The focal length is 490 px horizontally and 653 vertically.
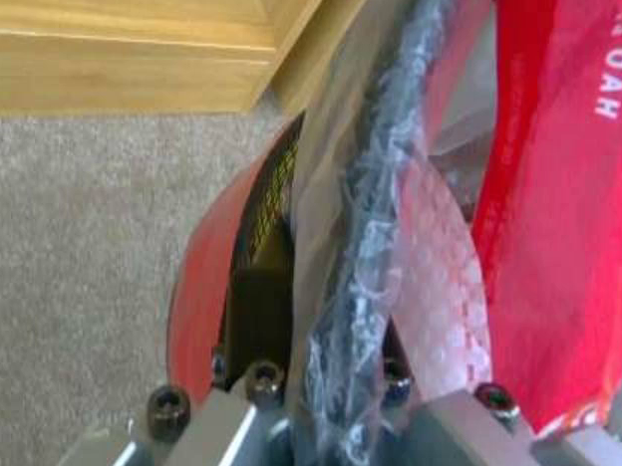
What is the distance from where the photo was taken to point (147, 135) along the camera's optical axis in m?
0.508

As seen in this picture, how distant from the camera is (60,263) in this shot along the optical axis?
16.08 inches

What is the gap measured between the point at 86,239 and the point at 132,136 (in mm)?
106

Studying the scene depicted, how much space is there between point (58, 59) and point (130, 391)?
0.745 feet

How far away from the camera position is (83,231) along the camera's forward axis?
1.415 feet

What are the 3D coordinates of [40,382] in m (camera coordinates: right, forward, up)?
(-0.221, 0.369, -0.092)

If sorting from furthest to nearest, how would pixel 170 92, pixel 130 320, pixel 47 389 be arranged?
pixel 170 92 → pixel 130 320 → pixel 47 389

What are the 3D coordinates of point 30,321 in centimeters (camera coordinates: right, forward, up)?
(-23.5, 37.8, -5.5)

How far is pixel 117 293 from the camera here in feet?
1.421

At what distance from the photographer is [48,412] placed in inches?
14.38

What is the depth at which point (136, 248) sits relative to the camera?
46.0 centimetres

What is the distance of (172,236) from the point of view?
490mm

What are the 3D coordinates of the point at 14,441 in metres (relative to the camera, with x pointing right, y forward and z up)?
(-0.229, 0.344, -0.121)

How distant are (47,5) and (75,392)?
0.802 ft

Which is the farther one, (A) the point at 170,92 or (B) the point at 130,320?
(A) the point at 170,92

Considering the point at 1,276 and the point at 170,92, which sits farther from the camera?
the point at 170,92

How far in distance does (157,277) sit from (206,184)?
108 millimetres

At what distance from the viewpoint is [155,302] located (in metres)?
0.454

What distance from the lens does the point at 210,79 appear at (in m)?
0.524

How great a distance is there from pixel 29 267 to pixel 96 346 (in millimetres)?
76

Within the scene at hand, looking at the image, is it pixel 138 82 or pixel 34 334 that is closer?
pixel 34 334

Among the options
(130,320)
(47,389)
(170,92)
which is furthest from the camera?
(170,92)

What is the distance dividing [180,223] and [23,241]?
15.5 centimetres
